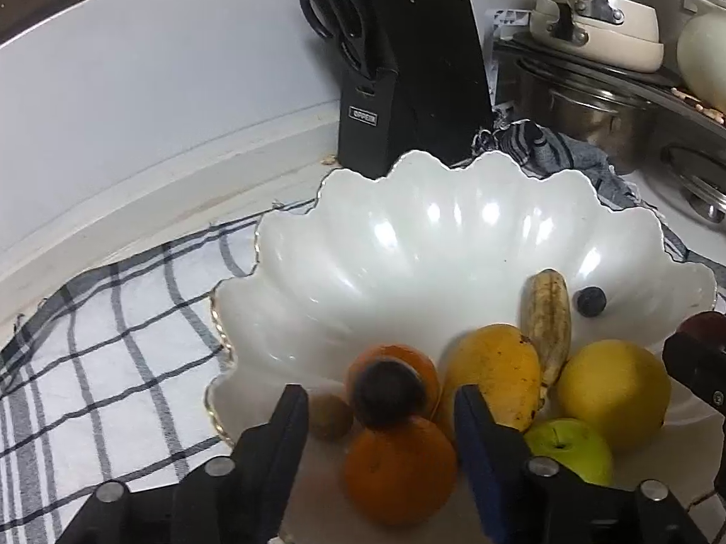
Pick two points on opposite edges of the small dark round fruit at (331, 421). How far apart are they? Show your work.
True span: about 2.3 cm
Edges: (331, 394), (331, 441)
Span in the image = 441 - 394 = 47 px
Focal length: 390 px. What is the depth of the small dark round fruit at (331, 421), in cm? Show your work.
Depth = focal length * true span / span in the image = 390 * 2.3 / 47 = 19.1 cm
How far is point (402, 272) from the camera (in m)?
0.27
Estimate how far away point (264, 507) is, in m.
0.07
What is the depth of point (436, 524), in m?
0.15
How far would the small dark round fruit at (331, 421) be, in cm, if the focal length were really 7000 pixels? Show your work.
Depth = focal length * true span / span in the image = 7000 * 2.3 / 47 = 342.6 cm
